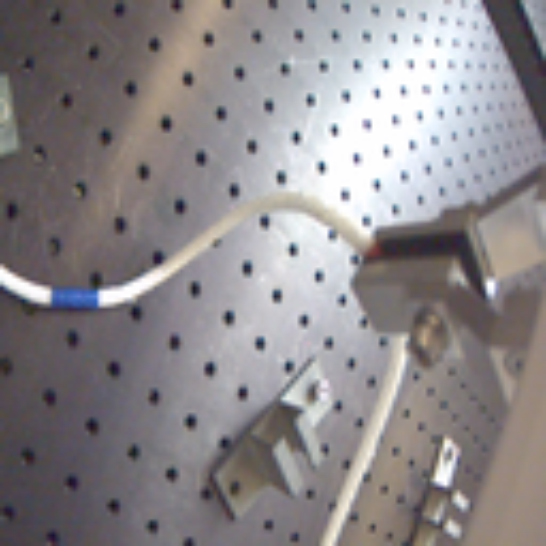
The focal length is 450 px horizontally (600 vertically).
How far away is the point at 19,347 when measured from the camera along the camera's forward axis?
187mm

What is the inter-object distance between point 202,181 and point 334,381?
0.449 ft

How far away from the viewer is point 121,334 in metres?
0.22

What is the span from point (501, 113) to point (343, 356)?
0.32 metres

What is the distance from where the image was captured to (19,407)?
0.611 ft

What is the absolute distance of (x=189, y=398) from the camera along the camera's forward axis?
240 millimetres

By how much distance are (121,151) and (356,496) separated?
241mm

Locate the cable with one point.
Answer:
(253, 211)

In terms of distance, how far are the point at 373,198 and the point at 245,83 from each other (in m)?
0.12

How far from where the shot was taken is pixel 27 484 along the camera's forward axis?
0.614 feet

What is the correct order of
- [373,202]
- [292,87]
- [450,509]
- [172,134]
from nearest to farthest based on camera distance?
[172,134], [292,87], [373,202], [450,509]

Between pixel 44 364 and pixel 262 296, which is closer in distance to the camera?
pixel 44 364

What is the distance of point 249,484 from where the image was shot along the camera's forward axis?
10.15 inches

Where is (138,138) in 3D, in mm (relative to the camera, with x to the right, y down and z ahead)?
(-72, -54, 223)

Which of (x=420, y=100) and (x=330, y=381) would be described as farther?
(x=420, y=100)

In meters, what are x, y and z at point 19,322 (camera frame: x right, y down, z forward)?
(-0.121, 0.016, 0.187)

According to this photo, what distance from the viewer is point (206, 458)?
245 millimetres

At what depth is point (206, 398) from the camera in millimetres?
246
